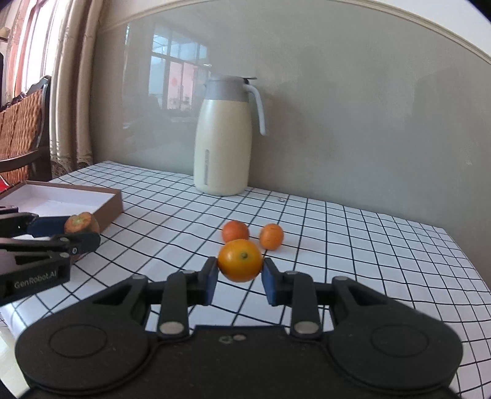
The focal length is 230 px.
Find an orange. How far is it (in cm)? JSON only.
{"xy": [240, 260], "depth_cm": 13.5}
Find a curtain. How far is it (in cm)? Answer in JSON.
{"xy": [71, 83], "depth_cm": 57.7}
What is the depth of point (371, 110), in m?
0.446
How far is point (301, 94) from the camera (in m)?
0.491
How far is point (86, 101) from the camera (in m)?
0.639
